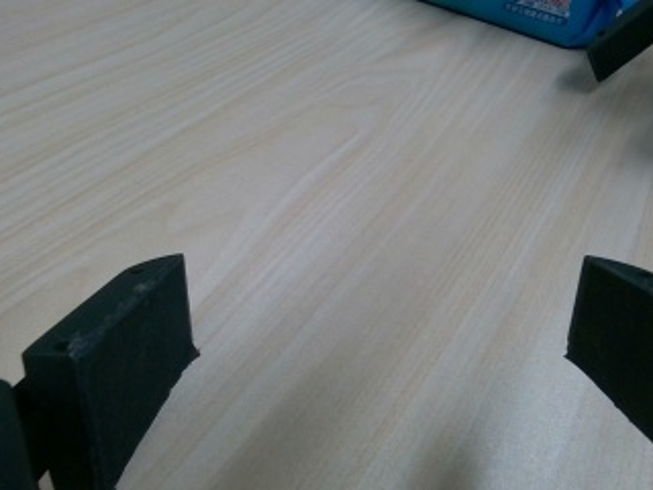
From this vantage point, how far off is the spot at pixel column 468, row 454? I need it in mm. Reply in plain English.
Measured from the camera, the spot at pixel column 468, row 454 is 119 mm away.
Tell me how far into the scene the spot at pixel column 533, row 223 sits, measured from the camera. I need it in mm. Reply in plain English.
The spot at pixel column 533, row 223 has a depth from the camera of 175 mm.
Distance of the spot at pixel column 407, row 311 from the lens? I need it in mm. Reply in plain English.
From the lens, the spot at pixel column 407, row 311 is about 147 mm away.
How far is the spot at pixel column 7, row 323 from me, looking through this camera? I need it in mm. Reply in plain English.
In camera coordinates, the spot at pixel column 7, row 323 has a depth of 138 mm.
